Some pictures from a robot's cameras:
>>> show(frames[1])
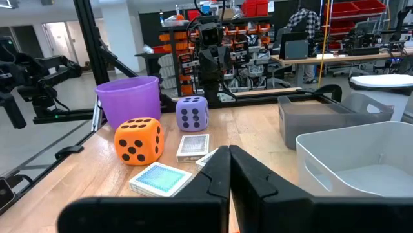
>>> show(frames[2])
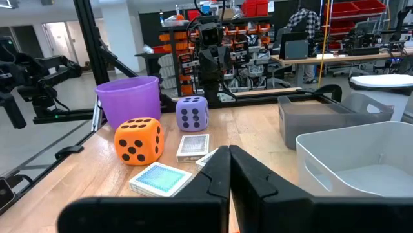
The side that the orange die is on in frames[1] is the left.
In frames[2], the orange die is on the left.
